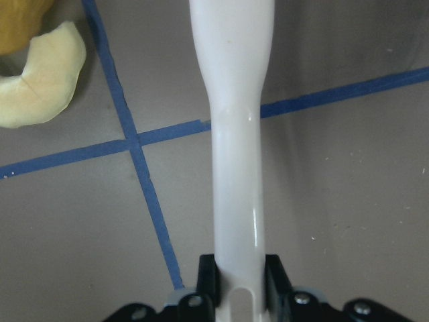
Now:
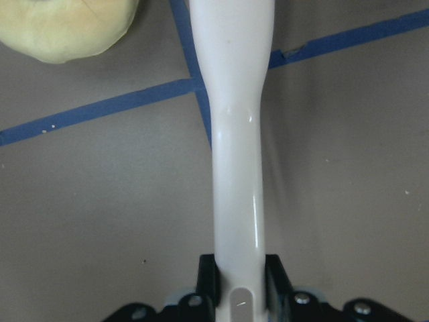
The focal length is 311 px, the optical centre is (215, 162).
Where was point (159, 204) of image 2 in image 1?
[102, 240]
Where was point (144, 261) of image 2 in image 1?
[91, 285]
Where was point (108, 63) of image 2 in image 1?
[57, 125]
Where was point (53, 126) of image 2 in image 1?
[12, 173]
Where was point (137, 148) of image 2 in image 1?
[83, 193]
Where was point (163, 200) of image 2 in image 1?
[106, 236]
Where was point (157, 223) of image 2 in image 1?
[101, 255]
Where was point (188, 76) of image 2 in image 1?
[124, 138]
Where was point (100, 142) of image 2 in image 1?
[51, 187]
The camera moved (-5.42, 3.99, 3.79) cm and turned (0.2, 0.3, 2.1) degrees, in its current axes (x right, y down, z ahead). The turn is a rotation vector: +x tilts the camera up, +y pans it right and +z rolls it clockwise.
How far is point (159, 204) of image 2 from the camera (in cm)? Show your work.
Same point in image 1: (102, 240)
Lens distortion: small
With the camera's turn undone = (102, 240) rotated by (-0.2, -0.3, -2.1) degrees = (103, 245)
Disparity in x = 103 - 159 = -56 px
Pixels from centre = 103 - 215 = -112 px
Depth = (focal length · move right - pixels from centre · move ahead) / disparity = (311 · (-5.42) - (-112) · 3.79) / (-56) = (-1685.62 - (-424.48)) / (-56) = -1261.14 / (-56) = 22.5 cm
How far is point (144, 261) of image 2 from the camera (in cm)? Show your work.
Same point in image 1: (91, 285)
Lens distortion: small
With the camera's turn undone = (91, 285) rotated by (-0.2, -0.3, -2.1) degrees = (94, 291)
Disparity in x = 94 - 144 = -50 px
Pixels from centre = 94 - 215 = -121 px
Depth = (focal length · move right - pixels from centre · move ahead) / disparity = (311 · (-5.42) - (-121) · 3.79) / (-50) = (-1685.62 - (-458.59)) / (-50) = -1227.03 / (-50) = 24.5 cm
